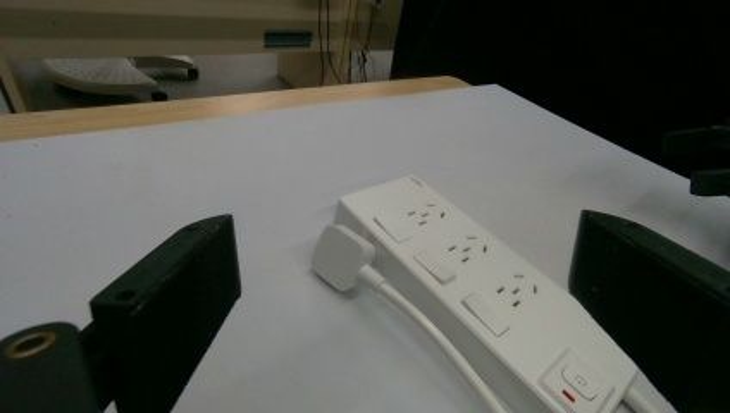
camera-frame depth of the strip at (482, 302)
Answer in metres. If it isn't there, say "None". 0.232
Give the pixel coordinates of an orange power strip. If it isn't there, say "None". None
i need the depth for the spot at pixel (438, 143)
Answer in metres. 0.454
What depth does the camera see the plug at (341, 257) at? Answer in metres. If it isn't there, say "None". 0.241
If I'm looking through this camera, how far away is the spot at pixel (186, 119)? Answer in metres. 0.402
